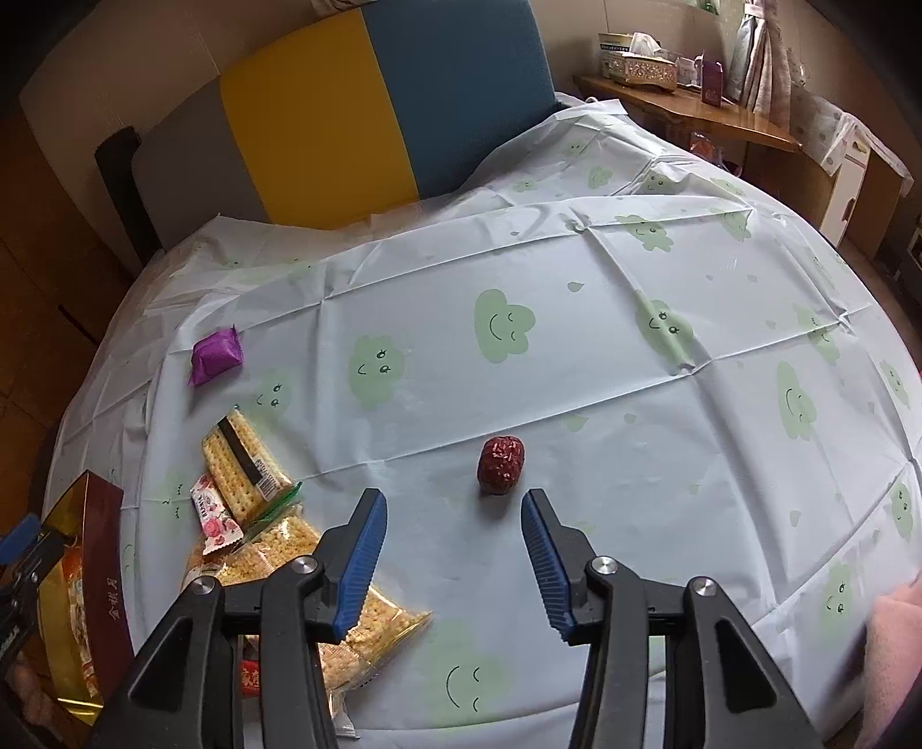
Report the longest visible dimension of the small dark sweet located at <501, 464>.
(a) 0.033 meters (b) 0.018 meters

a

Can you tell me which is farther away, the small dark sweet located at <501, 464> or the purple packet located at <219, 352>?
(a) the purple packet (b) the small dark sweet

a

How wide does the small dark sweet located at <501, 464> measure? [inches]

0.9 inches

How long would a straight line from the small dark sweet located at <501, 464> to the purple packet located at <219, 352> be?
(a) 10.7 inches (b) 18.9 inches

a

